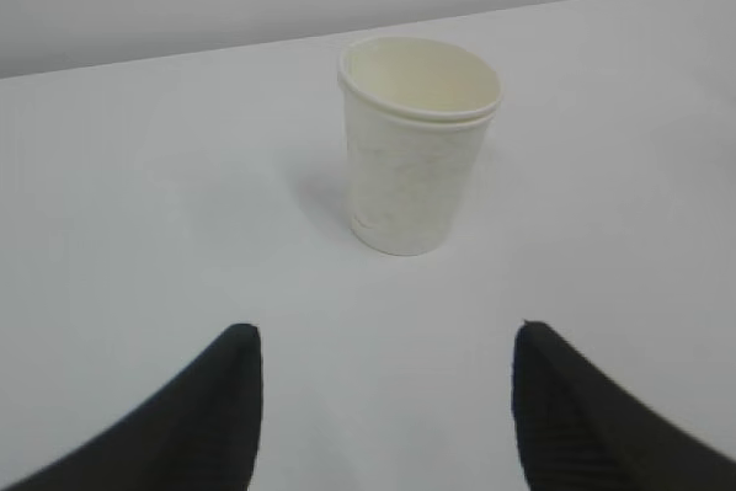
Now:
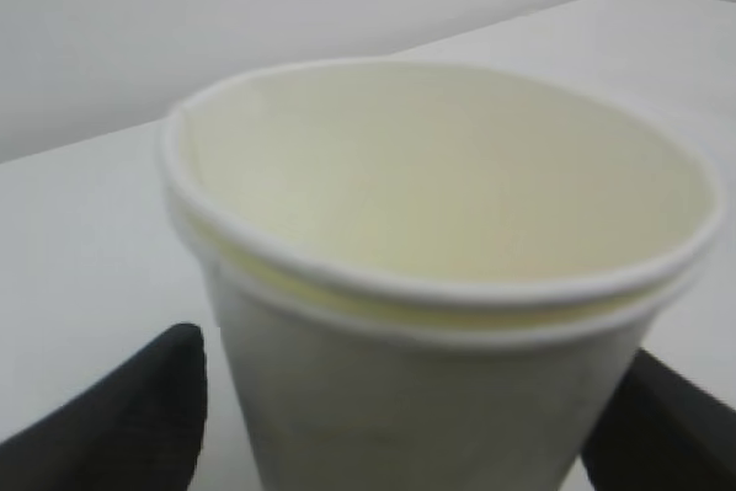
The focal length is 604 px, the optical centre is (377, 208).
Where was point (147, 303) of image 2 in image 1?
[312, 127]
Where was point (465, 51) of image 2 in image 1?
[562, 14]
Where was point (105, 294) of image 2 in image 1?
[294, 120]
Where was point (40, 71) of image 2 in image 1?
out of view
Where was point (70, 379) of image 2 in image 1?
[277, 149]
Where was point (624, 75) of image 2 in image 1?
[673, 54]
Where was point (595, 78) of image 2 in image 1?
[647, 52]
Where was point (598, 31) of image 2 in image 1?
[685, 13]
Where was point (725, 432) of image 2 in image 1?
on the gripper
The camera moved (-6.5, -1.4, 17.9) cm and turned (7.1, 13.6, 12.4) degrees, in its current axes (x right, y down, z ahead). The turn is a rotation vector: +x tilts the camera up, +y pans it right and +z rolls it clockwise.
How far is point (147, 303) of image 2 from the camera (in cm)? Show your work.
In image 1: (312, 127)
Lens distortion: small
Corrected for the turn = (312, 127) rotated by (-7.1, -13.6, -12.4) degrees = (153, 232)
Shift in y = 232 - 303 = -71 px
Pixels from centre = 232 - 208 = 24 px
Depth = (focal length × move down - pixels from centre × move ahead) / shift = (604 × (-1.4) - 24 × 17.9) / (-71) = (-845.6 - 429.6) / (-71) = -1275.2 / (-71) = 18.0 cm
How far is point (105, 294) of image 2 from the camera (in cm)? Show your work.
In image 1: (294, 120)
Lens distortion: small
Corrected for the turn = (294, 120) rotated by (-7.1, -13.6, -12.4) degrees = (132, 229)
Shift in y = 229 - 294 = -65 px
Pixels from centre = 229 - 208 = 21 px
Depth = (focal length × move down - pixels from centre × move ahead) / shift = (604 × (-1.4) - 21 × 17.9) / (-65) = (-845.6 - 375.9) / (-65) = -1221.5 / (-65) = 18.8 cm
